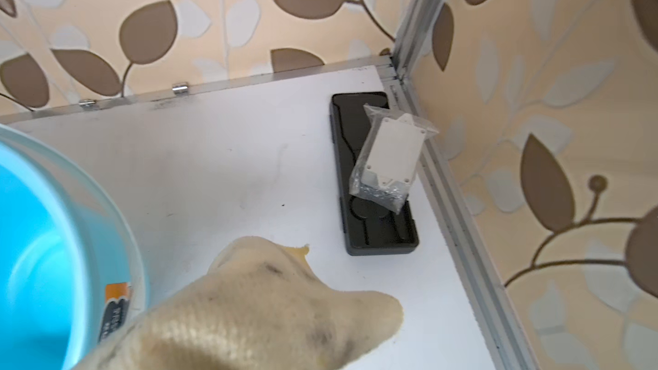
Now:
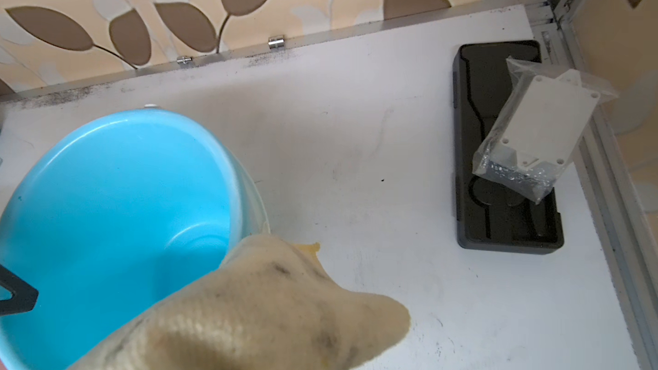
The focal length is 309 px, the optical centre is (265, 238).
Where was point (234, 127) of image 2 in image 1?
[143, 165]
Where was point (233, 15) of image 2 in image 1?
[136, 64]
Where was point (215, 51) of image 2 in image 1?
[120, 95]
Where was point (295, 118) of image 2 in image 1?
[202, 156]
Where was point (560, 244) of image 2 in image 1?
[417, 243]
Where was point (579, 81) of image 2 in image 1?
[412, 122]
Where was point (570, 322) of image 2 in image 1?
[433, 305]
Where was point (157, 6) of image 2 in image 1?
[55, 52]
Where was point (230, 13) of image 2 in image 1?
[132, 61]
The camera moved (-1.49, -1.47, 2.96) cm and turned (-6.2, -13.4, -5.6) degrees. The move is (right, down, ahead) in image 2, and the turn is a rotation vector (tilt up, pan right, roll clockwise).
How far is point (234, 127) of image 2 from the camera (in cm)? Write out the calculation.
In image 1: (143, 165)
Lens distortion: small, but non-square pixels can throw off triangulation
Depth by eye: about 46.6 cm
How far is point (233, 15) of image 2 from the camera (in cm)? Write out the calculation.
In image 1: (136, 64)
Lens distortion: small, but non-square pixels can throw off triangulation
Depth by eye: about 47.4 cm
